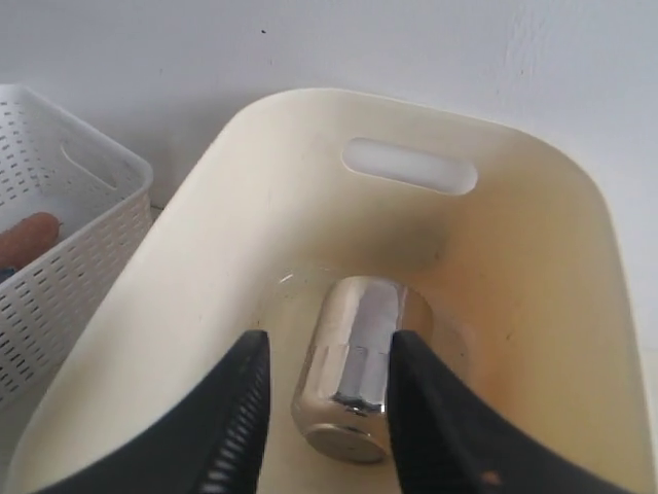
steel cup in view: Yes.
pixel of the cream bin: <535, 341>
